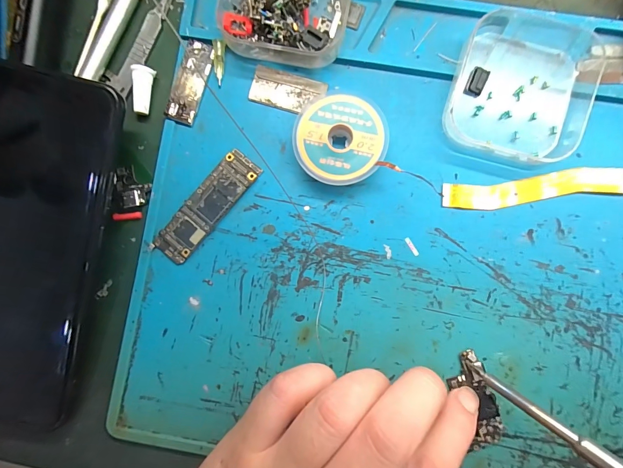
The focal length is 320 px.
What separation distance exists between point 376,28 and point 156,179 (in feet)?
0.458

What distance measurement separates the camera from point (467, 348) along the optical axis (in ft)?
0.524

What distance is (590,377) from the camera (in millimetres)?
158

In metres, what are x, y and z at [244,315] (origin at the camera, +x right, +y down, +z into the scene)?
(-0.034, 0.042, 0.163)

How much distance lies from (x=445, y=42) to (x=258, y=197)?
12.8cm

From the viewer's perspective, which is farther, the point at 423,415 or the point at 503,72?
the point at 503,72

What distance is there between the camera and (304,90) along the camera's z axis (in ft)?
0.547

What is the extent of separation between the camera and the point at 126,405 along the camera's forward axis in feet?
0.528

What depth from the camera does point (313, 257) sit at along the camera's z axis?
0.538 ft

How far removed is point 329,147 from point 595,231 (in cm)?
14.2

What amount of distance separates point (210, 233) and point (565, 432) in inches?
6.92

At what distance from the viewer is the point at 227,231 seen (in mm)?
164

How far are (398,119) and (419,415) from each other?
0.135 metres

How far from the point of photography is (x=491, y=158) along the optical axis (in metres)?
0.165

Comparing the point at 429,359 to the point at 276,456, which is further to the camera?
the point at 429,359

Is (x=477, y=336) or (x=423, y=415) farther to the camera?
(x=477, y=336)

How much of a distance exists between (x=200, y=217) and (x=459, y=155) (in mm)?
137

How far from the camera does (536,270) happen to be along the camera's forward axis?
0.530 feet

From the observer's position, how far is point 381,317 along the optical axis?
0.162 m

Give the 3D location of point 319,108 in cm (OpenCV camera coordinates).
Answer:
(0.4, -6.1, 15.6)

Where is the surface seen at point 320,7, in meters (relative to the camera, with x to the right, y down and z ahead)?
(0.005, -0.116, 0.164)
